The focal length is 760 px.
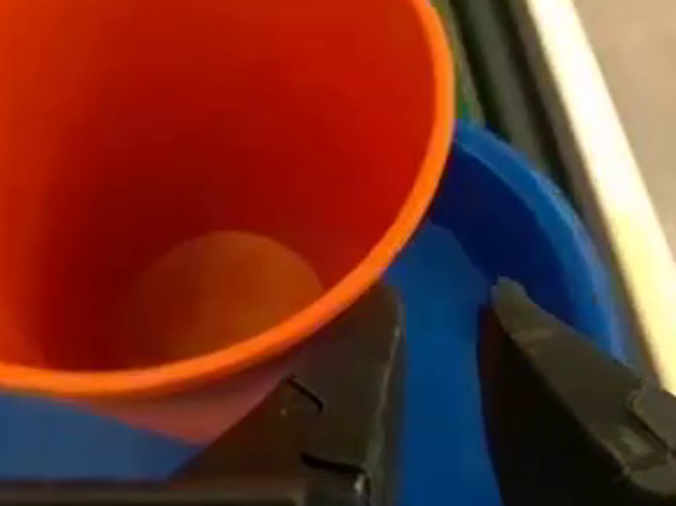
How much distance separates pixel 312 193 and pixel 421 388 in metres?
0.068

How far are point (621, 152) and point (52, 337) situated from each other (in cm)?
16.7

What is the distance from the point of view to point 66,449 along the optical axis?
190 mm

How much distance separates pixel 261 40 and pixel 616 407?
86 millimetres

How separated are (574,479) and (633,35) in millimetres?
1309

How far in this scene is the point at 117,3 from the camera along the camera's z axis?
12.1 centimetres

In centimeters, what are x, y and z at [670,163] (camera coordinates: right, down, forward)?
(51.0, -13.7, 112.4)

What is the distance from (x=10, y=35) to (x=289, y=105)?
1.83 inches

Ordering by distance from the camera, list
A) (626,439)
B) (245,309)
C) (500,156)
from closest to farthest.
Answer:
(626,439) < (245,309) < (500,156)

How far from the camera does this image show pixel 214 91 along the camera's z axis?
0.139 meters

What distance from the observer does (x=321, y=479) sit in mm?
59

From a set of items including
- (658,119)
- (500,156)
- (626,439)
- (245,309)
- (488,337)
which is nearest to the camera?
(626,439)

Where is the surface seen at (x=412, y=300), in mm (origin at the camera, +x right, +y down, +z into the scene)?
(20, 13, 206)

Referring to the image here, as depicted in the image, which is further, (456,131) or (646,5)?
(646,5)

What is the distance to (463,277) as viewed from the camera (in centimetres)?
20.8

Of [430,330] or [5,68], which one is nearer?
[5,68]

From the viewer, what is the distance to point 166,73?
13.4 centimetres

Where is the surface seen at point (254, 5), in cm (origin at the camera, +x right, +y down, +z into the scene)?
(-1.3, -4.0, 12.1)

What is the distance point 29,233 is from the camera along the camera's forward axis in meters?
0.136

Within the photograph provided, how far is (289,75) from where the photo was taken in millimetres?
131

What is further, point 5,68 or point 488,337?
point 5,68

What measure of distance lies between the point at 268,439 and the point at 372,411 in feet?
0.034

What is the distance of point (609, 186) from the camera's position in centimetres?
21.2
